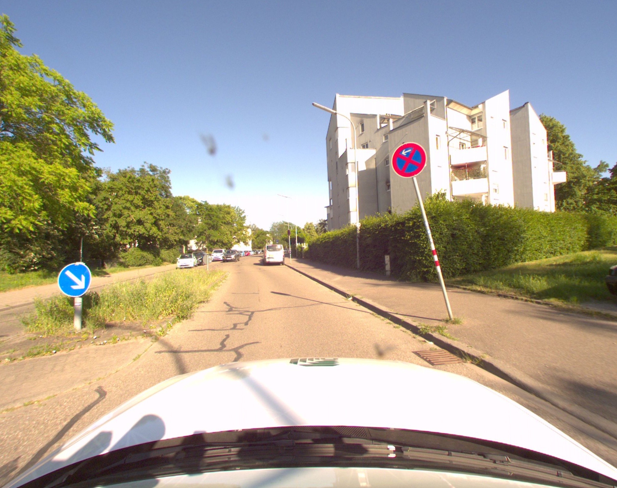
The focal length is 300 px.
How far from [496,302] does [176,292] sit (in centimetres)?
686

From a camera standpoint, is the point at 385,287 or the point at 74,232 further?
the point at 74,232

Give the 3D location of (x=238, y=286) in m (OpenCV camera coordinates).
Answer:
(-2.93, 1.75, 12.41)

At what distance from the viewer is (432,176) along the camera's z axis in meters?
25.0

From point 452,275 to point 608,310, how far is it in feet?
16.7

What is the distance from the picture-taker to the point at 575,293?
20.1ft

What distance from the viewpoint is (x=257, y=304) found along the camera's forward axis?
819cm

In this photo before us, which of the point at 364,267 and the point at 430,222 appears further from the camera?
the point at 364,267

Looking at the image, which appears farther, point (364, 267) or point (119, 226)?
point (119, 226)

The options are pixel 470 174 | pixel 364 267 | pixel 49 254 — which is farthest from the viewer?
pixel 470 174

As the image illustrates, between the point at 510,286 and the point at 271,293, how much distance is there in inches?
271

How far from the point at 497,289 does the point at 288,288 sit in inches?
269

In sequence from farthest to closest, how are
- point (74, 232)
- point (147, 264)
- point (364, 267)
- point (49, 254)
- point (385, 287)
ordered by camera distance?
1. point (147, 264)
2. point (74, 232)
3. point (49, 254)
4. point (364, 267)
5. point (385, 287)

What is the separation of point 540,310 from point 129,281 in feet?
30.9

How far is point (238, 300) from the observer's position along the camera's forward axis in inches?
351

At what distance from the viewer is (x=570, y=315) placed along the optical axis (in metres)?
5.01

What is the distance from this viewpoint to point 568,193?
46461 mm

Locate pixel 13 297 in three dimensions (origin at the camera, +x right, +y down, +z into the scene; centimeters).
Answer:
(-1160, 210, 1173)

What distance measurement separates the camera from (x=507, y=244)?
1154 centimetres

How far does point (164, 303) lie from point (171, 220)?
35546 mm

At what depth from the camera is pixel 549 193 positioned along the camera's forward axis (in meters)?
35.4

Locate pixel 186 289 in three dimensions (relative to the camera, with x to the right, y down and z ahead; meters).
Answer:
(-2.82, 1.05, 6.90)

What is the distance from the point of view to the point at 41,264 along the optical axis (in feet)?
61.4
